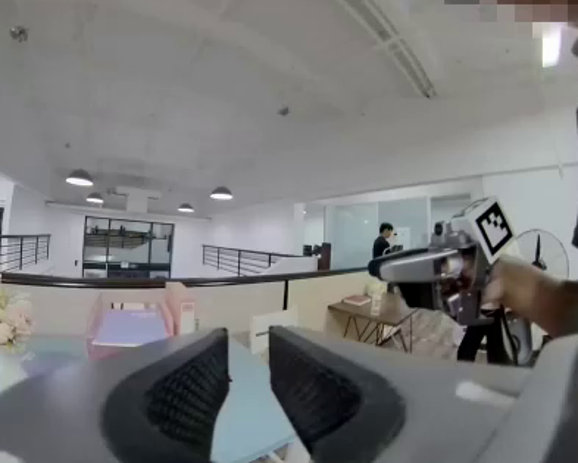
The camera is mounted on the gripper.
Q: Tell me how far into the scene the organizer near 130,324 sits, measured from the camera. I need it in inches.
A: 19.6 inches.
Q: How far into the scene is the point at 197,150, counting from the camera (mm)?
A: 4609 millimetres.
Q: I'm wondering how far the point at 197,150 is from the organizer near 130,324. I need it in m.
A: 4.931 metres.
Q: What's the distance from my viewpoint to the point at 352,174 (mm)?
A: 3891 millimetres.
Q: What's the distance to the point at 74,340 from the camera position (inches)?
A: 25.0 inches.
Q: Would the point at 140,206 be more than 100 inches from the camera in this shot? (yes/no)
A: Yes.
